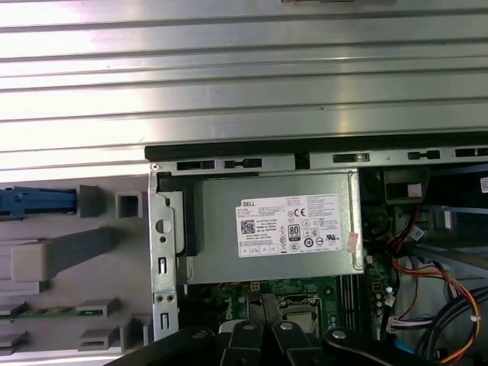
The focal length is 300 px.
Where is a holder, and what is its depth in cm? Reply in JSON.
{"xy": [29, 262], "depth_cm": 23.1}
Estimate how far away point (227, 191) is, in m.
0.223
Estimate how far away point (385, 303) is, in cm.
34.7
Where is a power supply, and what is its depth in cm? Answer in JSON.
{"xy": [274, 228], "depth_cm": 22.3}
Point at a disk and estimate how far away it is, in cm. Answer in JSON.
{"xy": [38, 201], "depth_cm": 27.4}
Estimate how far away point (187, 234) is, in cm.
21.0
